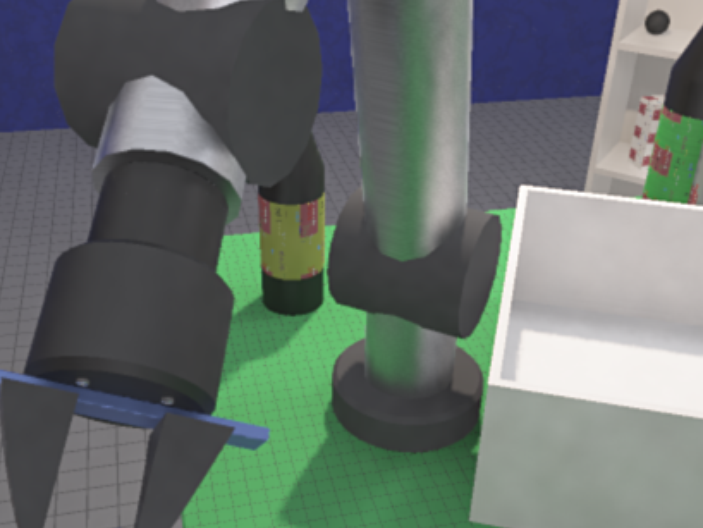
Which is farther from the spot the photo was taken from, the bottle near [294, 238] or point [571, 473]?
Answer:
the bottle near [294, 238]
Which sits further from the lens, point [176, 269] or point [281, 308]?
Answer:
point [281, 308]
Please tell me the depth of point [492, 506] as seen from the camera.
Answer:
57.1cm
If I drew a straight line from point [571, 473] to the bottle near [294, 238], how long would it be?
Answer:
32.9cm
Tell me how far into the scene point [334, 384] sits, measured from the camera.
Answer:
66.0cm
